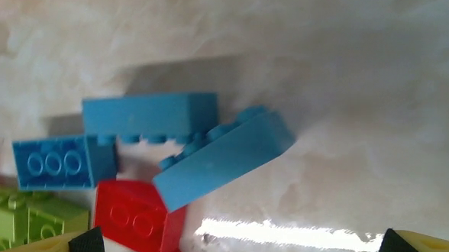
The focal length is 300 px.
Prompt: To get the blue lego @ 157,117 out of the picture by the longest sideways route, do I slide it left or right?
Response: right

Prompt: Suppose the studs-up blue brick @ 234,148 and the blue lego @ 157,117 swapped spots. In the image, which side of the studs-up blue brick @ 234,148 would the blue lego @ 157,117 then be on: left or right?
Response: right

